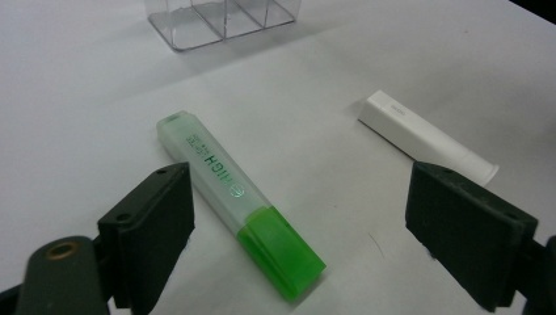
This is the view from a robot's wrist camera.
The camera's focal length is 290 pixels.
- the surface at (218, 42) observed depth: 24 cm
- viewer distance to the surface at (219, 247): 14 cm
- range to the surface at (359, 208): 17 cm
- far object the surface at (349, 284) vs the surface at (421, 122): The surface at (421, 122)
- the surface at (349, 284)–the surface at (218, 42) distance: 20 cm
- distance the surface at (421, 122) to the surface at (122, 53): 22 cm
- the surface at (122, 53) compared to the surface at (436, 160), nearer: The surface at (436, 160)
